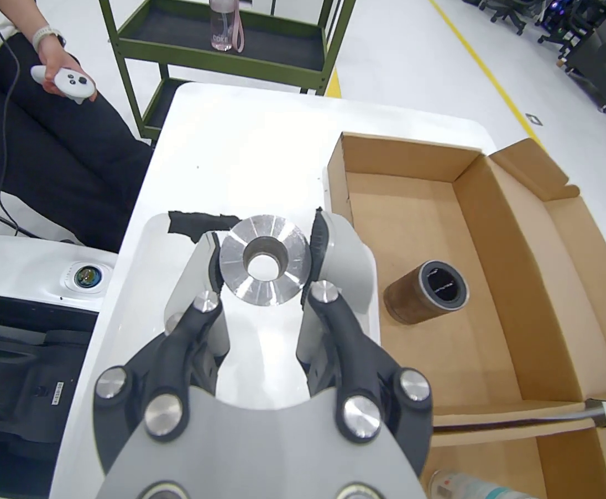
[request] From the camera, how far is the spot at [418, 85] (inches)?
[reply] About 66.6 inches.
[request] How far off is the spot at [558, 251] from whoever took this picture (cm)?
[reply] About 38.3 centimeters.
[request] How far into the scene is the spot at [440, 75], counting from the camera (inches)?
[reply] About 71.7 inches.
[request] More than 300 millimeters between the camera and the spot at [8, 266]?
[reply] Yes.
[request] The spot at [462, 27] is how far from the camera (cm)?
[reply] About 237.2 centimeters.
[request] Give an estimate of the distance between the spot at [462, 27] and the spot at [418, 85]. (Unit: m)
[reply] About 1.459 meters.
